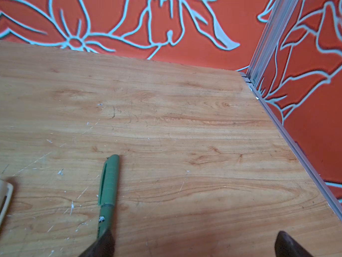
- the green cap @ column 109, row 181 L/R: Left.
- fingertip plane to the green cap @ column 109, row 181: 7.9cm.
